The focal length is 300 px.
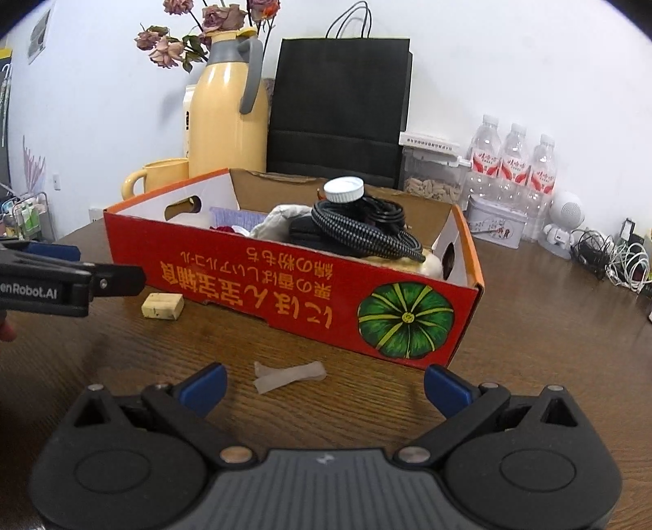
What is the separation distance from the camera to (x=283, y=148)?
1.764 feet

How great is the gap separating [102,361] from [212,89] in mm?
424

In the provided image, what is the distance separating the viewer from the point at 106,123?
0.759 m

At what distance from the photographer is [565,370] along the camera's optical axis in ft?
0.662

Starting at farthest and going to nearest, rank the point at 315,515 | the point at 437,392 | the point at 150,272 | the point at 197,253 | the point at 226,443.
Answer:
the point at 150,272, the point at 197,253, the point at 437,392, the point at 226,443, the point at 315,515

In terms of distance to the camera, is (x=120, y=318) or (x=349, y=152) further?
(x=349, y=152)

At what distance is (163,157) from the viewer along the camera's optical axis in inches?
29.91

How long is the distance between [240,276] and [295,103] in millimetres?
450

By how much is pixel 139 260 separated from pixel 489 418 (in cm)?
28.4

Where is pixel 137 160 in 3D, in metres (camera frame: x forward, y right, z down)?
(0.793, -0.631, -0.447)

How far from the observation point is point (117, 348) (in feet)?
0.602

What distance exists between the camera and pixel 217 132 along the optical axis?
1.334 ft

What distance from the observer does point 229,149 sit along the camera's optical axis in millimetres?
424

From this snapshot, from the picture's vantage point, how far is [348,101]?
459mm

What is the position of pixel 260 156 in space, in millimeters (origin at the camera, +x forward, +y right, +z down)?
(471, -114, -235)

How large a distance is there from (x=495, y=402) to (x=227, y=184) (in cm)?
43.8

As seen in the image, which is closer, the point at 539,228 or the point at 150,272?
the point at 150,272

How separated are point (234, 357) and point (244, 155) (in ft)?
1.212

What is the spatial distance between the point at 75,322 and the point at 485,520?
0.975ft

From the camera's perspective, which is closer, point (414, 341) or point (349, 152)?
point (414, 341)

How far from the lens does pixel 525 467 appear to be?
44 millimetres

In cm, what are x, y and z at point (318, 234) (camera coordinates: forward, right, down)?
(20.6, -0.6, -4.1)

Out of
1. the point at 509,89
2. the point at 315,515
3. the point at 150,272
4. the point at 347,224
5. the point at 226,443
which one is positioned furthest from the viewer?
the point at 509,89
